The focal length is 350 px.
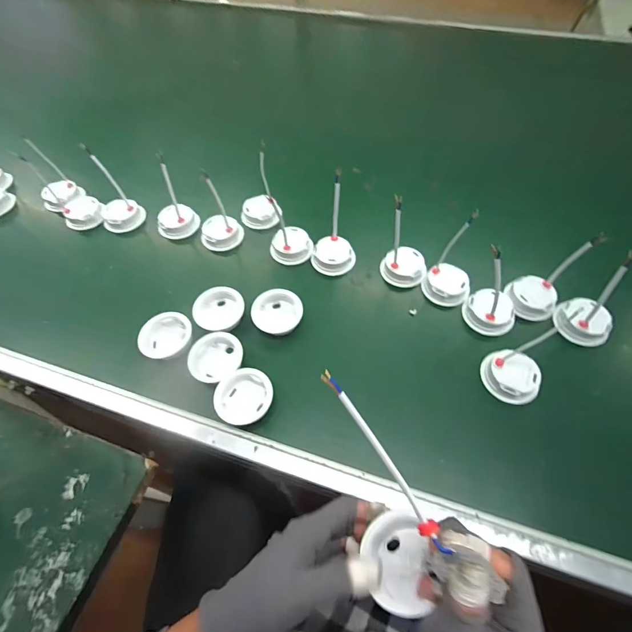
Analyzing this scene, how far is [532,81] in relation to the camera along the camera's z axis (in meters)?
1.158

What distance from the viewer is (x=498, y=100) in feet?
4.136

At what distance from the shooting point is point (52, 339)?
70.8 cm

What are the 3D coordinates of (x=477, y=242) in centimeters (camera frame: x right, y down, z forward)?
(64.5, -28.9, 137.4)

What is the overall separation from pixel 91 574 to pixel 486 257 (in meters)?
1.377

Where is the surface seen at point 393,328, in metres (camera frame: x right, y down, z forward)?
(0.133, 0.021, 0.587)

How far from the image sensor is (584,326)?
475 mm

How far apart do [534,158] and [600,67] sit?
0.267 meters

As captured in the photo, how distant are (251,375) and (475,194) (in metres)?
1.285

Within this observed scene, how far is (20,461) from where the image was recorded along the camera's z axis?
0.463 metres

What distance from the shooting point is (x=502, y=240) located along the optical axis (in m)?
1.238

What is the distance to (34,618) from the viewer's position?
0.371 metres

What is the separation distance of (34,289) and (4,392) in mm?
244

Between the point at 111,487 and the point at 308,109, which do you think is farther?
the point at 308,109

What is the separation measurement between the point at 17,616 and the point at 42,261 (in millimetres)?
578

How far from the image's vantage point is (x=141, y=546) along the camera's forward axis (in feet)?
1.927

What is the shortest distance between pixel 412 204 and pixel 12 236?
140.7 centimetres

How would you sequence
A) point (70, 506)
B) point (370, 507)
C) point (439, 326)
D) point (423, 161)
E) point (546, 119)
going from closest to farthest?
1. point (370, 507)
2. point (70, 506)
3. point (439, 326)
4. point (546, 119)
5. point (423, 161)

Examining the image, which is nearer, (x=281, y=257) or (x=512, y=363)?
(x=512, y=363)

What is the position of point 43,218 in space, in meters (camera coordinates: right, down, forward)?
(-0.531, -0.190, 0.703)

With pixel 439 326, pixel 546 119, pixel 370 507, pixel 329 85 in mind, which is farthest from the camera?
pixel 329 85

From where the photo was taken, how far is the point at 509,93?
122.8 centimetres
